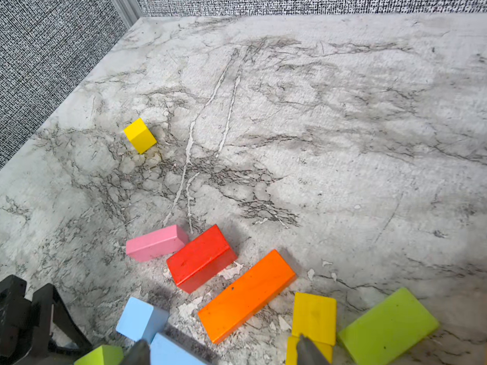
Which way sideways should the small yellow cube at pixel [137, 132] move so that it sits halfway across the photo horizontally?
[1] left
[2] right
[2] right
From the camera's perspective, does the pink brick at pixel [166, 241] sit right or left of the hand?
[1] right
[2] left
[2] left
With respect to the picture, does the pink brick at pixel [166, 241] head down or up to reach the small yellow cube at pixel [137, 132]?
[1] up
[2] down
[1] up
